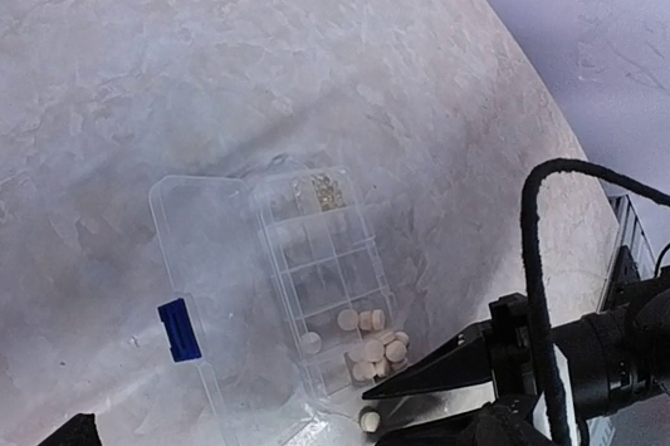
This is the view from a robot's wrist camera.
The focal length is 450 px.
Gripper shoves the lid sideways, camera view: which way does it go, right or left? left
In the camera's view, would moving the gripper a little to the right bring it sideways nearer to the blue latch? no
